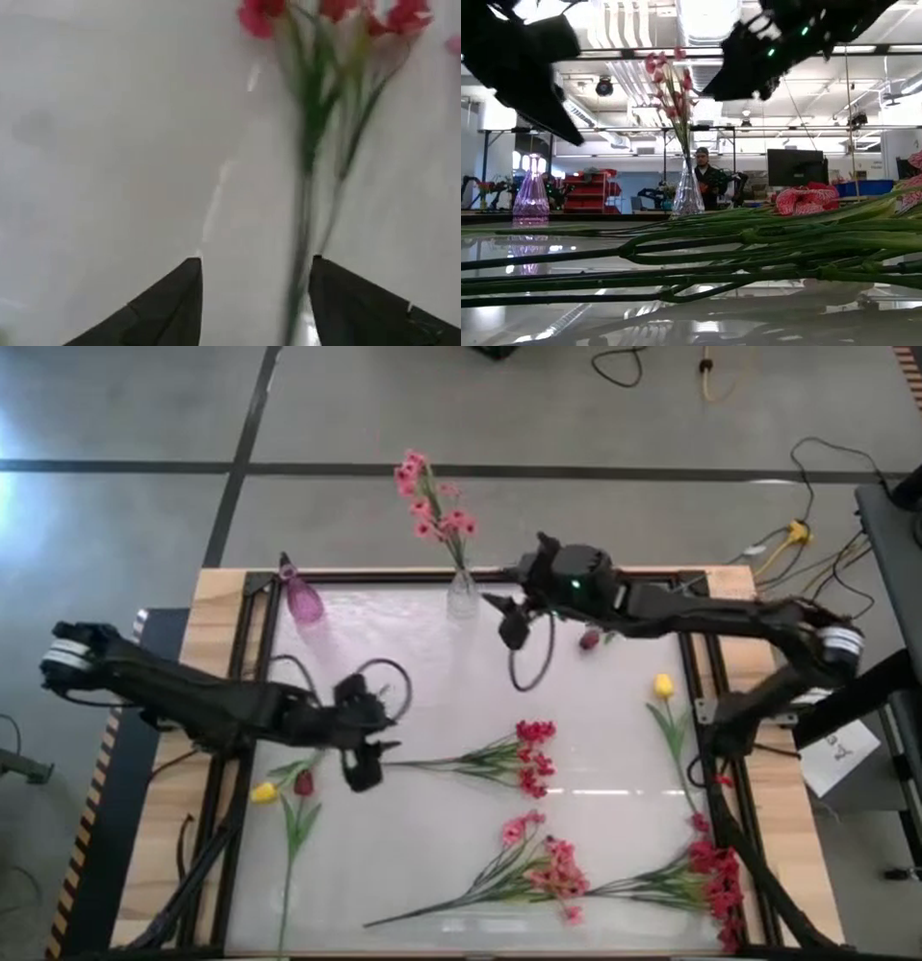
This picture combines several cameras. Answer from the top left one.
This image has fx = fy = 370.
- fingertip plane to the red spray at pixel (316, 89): 18.5 cm
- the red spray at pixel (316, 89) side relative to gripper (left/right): right
